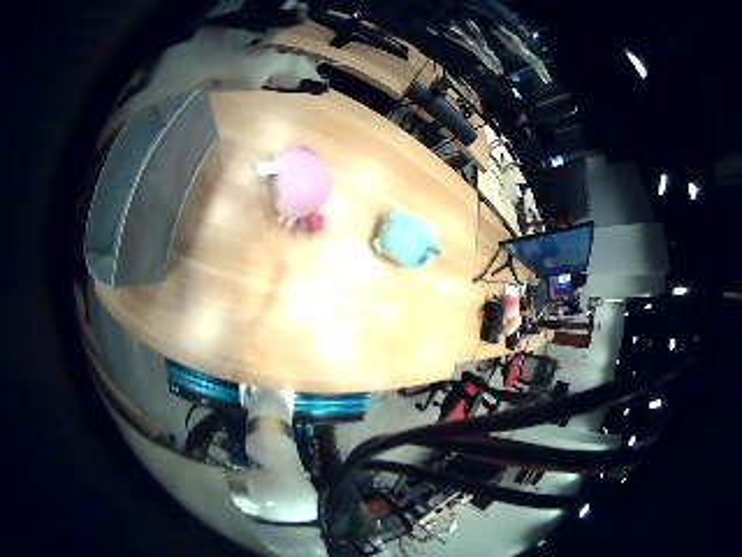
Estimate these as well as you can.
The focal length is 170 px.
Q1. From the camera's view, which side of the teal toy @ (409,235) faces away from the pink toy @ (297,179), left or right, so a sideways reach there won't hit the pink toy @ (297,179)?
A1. right

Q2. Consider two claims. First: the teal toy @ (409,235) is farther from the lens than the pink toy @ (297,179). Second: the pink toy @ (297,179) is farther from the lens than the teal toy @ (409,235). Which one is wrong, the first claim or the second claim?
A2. the second claim

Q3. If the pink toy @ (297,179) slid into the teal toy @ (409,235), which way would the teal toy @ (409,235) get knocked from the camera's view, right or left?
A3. right

